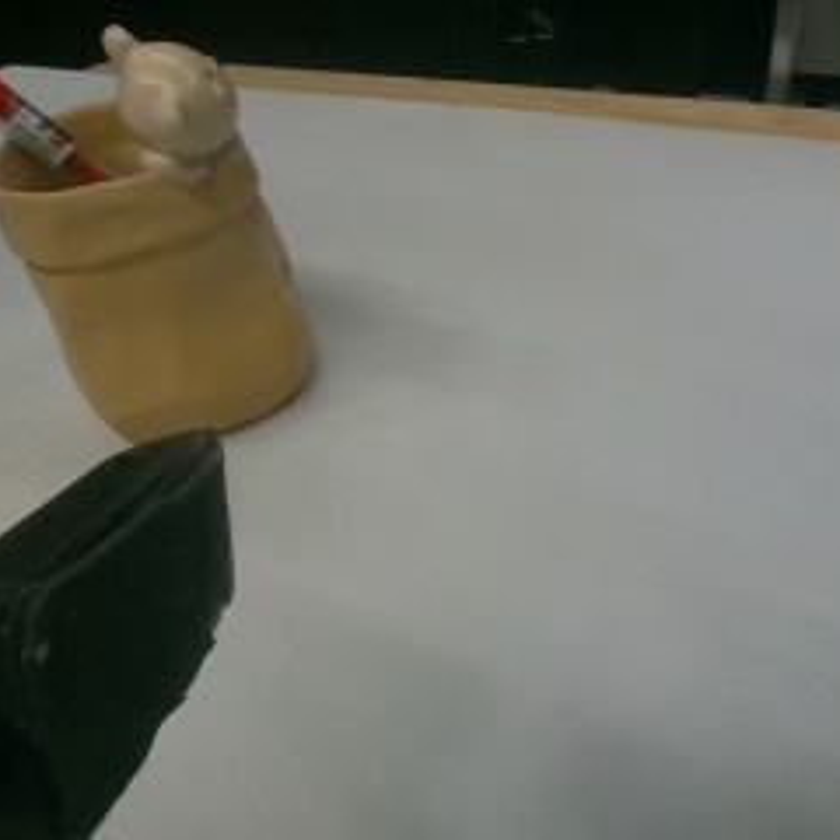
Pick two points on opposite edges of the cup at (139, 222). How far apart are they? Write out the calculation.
Actual span ≈ 10.9 cm
Edge pixels: (83, 110), (241, 426)
Span in pixels = √((241 - 83)² + (426 - 110)²) = 353 px
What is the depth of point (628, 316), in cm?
25.8
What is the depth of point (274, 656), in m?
0.169
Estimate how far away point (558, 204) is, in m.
0.327
